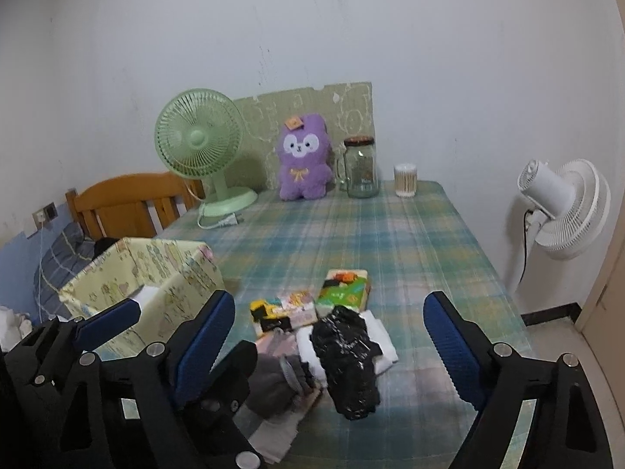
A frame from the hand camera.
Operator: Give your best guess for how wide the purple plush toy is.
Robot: Side to side, the width of the purple plush toy is about 4.8 in.
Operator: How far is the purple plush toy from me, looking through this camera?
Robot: The distance from the camera to the purple plush toy comes out to 25.1 in.
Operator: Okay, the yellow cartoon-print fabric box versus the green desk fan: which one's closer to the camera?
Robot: Checking the yellow cartoon-print fabric box against the green desk fan, the one with less depth is the yellow cartoon-print fabric box.
